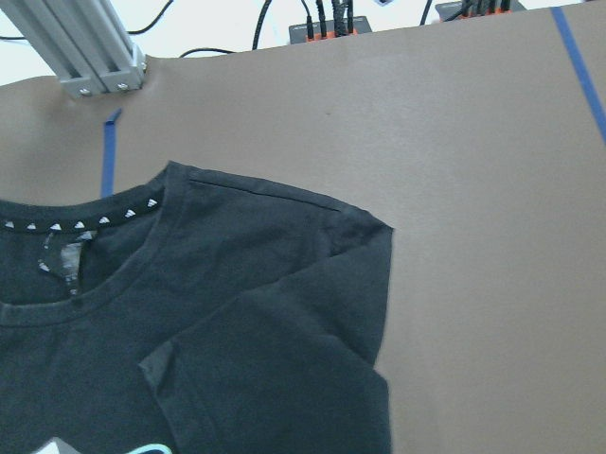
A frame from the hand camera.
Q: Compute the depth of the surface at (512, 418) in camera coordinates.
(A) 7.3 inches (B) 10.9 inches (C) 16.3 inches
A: B
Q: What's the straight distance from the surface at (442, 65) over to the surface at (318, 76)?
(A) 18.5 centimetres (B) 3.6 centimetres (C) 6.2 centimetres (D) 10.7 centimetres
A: D
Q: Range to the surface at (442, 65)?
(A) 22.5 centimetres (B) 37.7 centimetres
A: B
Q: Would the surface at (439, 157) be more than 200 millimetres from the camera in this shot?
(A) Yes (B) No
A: A
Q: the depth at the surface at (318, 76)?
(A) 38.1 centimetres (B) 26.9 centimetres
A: A
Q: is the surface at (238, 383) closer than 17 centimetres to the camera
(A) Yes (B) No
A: B
